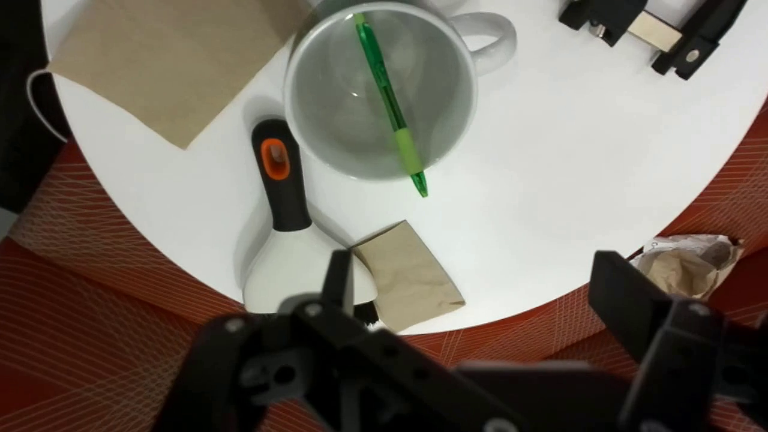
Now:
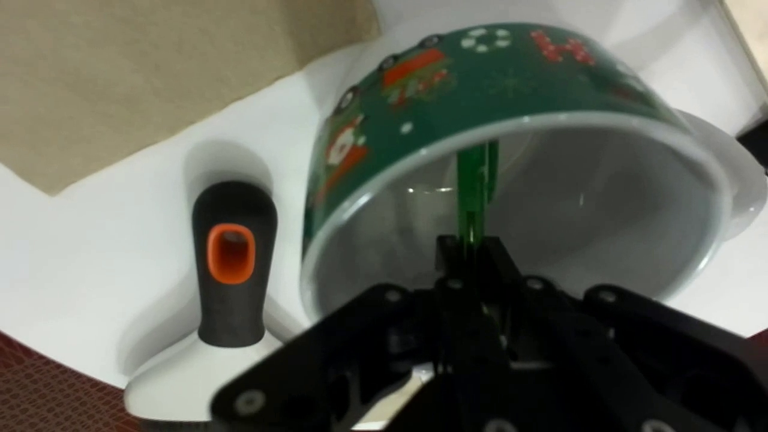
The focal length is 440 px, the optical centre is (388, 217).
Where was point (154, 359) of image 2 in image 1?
[254, 259]
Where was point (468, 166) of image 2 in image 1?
[369, 64]
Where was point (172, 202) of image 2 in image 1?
[242, 142]
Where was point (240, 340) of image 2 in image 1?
[297, 224]
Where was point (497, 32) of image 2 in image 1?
out of view
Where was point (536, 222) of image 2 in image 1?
[429, 93]
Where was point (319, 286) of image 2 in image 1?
[299, 127]
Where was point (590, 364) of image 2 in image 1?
on the gripper
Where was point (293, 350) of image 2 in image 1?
on the gripper
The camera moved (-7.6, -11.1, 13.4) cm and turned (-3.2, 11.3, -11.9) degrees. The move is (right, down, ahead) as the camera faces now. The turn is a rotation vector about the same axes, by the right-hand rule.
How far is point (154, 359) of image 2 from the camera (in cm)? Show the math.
Match in image 1: (254, 259)
Lens distortion: small
Without the rotation = (254, 259) rotated by (3.2, -11.3, 11.9) degrees = (149, 197)
Parallax in y = 197 - 359 = -162 px
Pixels from centre = 197 - 217 = -20 px
Depth = (focal length · move down - pixels from centre · move ahead) / parallax = (440 · (-11.1) - (-20) · 13.4) / (-162) = (-4884 - (-268)) / (-162) = -4616 / (-162) = 28.5 cm
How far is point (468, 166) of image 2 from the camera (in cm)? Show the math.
Match in image 1: (369, 64)
Lens distortion: small
Without the rotation = (369, 64) rotated by (3.2, -11.3, 11.9) degrees = (316, 22)
Parallax in x = 316 - 468 = -152 px
Pixels from centre = 316 - 388 = -72 px
Depth = (focal length · move right - pixels from centre · move ahead) / parallax = (440 · (-7.6) - (-72) · 13.4) / (-152) = (-3344 - (-964.8)) / (-152) = -2379.2 / (-152) = 15.7 cm
